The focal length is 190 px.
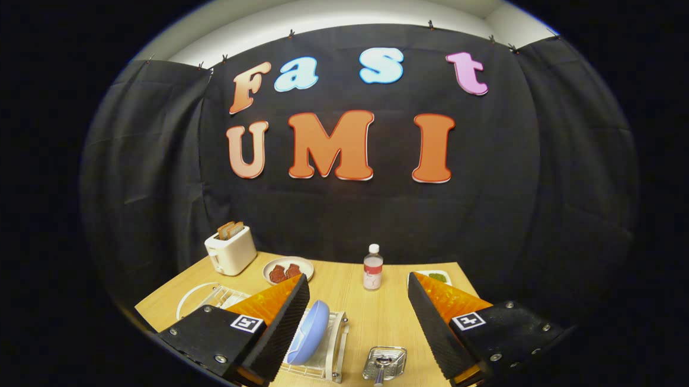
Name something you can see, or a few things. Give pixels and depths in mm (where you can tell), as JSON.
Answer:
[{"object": "white wire dish rack", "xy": [335, 348]}, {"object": "table", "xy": [381, 319], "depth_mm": 401}, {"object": "white toaster", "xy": [230, 251], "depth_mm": 562}, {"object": "small bottle", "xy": [374, 267], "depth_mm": 505}, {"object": "small metal basket", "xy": [385, 361]}, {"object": "light blue plate", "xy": [310, 333]}]

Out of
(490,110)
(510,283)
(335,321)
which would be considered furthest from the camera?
(510,283)

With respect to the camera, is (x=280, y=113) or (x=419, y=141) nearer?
(x=419, y=141)

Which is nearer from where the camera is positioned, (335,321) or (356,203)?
(335,321)

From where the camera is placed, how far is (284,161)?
2.464 feet

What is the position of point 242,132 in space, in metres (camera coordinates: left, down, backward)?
(0.481, -0.327, -0.774)

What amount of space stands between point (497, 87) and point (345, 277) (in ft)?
3.443

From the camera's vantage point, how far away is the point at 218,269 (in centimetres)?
54.2

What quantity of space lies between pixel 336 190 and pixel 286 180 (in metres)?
0.217

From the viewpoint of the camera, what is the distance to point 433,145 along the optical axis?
1.989 ft

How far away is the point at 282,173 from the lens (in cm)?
76.3

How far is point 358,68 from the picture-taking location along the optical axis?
0.611 m

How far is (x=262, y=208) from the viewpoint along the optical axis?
32.44 inches

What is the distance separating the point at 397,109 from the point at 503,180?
0.514 meters

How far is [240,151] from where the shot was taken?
0.796 m

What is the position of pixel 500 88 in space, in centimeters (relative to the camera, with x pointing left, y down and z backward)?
(-63.2, -51.3, -48.2)

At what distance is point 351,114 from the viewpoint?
2.117 feet

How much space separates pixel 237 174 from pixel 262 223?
0.293 m
